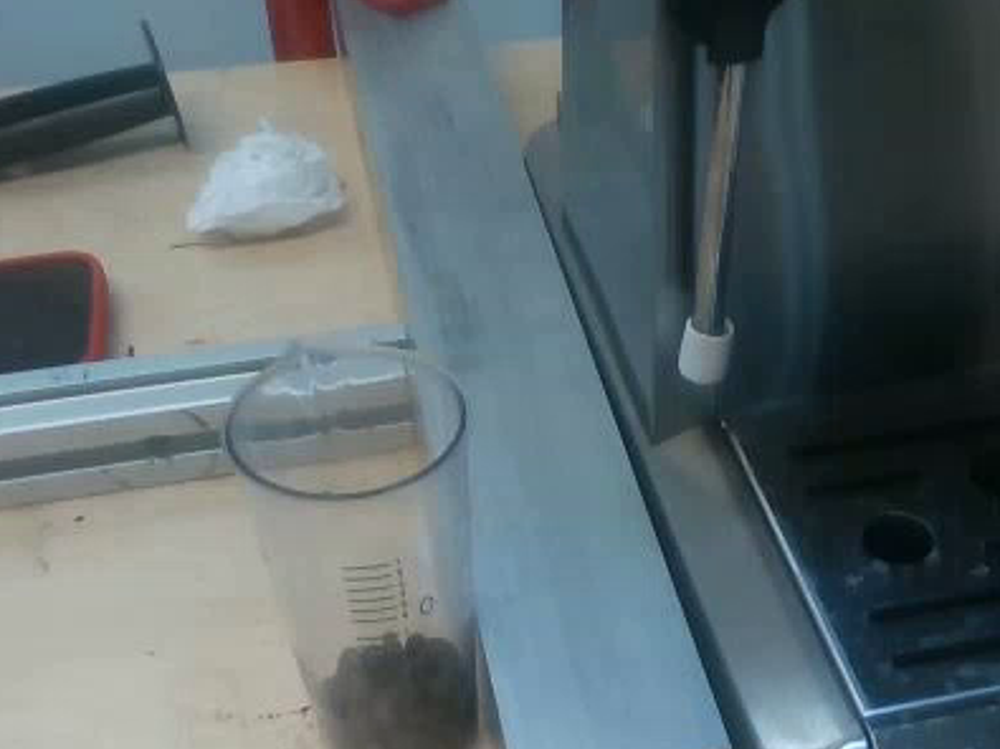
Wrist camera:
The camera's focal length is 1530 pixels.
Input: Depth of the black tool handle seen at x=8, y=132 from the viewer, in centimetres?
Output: ~59.0 cm
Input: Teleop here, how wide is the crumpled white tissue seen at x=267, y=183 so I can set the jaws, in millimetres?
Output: ~51 mm
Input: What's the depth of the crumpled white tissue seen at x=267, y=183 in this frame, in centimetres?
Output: ~55.9 cm
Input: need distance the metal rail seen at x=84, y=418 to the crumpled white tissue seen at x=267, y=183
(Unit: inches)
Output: ~5.6 in
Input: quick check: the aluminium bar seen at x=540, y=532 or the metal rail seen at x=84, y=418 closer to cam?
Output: the aluminium bar
